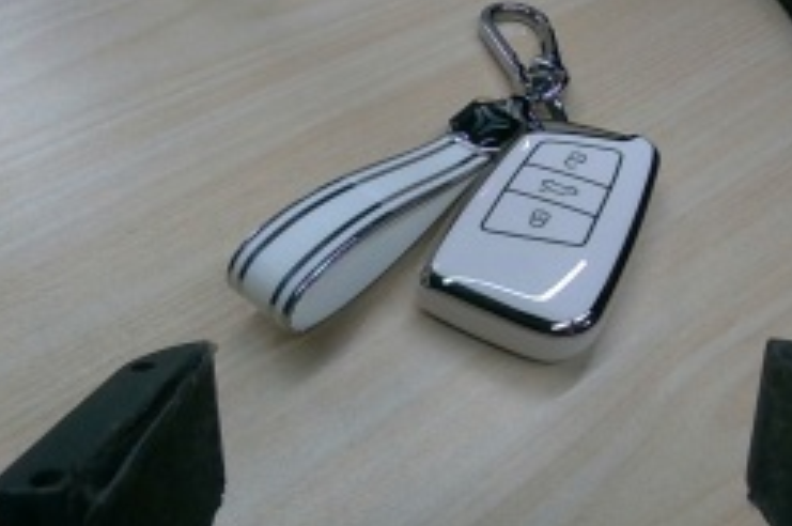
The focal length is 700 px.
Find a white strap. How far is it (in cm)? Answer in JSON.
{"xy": [306, 261], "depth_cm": 14.2}
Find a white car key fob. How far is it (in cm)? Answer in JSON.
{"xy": [524, 267], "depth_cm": 14.7}
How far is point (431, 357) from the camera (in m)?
0.153
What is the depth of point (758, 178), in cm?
19.0
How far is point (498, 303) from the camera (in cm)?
14.6
